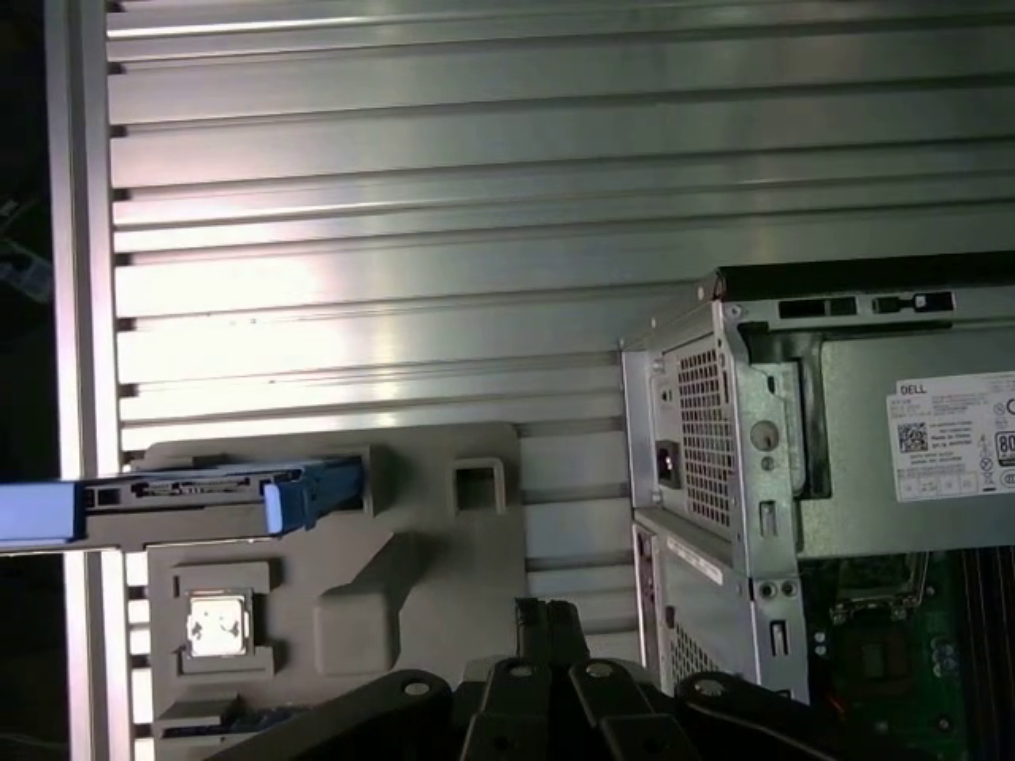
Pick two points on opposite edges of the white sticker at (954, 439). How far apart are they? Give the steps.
Actual size: about 4.2 cm
Edges: (950, 378), (958, 496)
Size in the image = sqrt((958 - 950)^2 + (496 - 378)^2) = 118 px
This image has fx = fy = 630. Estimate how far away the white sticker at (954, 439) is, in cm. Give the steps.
Distance from the camera = focal length * actual size / size in the image = 630 * 4.2 / 118 = 22.4 cm
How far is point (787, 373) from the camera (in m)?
0.205
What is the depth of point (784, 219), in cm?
38.5
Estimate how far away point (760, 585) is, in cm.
20.0
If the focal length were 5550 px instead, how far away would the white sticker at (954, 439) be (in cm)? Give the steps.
Distance from the camera = focal length * actual size / size in the image = 5550 * 4.2 / 118 = 197.5 cm
